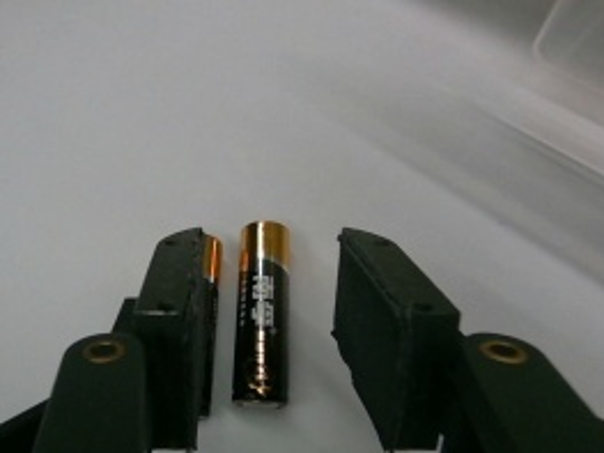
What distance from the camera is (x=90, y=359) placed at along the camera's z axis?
64 millimetres

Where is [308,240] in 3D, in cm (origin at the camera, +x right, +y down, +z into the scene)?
(0.1, 0.4, 15.3)

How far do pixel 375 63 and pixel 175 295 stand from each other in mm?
140

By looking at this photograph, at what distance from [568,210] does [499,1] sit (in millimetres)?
92

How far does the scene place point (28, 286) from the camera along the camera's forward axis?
142 mm

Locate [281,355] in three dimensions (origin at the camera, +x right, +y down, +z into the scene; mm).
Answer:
(-6, 33, 129)

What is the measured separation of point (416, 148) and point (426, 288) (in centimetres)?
9.7

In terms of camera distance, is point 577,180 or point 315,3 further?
point 315,3

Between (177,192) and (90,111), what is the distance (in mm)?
51

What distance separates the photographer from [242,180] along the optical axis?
16.3 cm

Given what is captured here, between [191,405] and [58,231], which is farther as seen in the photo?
[58,231]

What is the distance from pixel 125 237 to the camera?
151 millimetres

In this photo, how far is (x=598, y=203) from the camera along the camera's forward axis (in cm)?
16.2

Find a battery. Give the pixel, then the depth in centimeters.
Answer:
(262, 313), 13.2 centimeters

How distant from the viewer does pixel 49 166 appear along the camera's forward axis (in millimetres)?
164

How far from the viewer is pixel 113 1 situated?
20.6cm

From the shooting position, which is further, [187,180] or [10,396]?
[187,180]

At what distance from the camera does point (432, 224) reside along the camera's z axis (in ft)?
0.515
